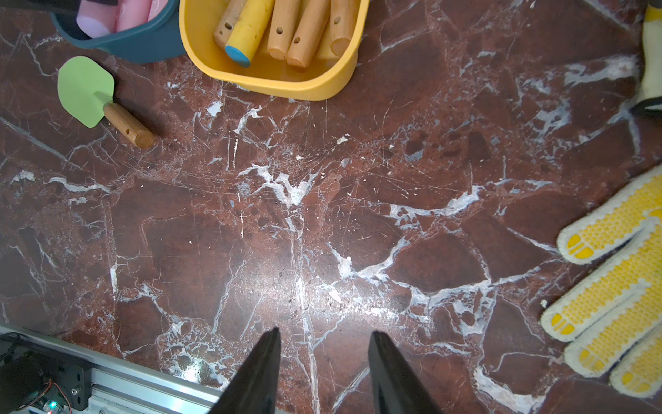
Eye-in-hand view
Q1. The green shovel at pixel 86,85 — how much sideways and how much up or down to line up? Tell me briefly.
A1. 321 millimetres left and 86 millimetres up.

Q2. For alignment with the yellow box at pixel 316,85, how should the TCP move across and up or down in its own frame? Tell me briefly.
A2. It's 8 millimetres left and 87 millimetres up.

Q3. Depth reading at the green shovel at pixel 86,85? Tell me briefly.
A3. 311 millimetres.

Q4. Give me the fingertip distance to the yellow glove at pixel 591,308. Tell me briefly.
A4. I estimate 266 millimetres.

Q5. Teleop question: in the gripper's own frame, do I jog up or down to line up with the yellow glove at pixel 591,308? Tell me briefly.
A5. It's down.

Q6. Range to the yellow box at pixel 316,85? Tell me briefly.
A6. It's roughly 185 millimetres from the lens.

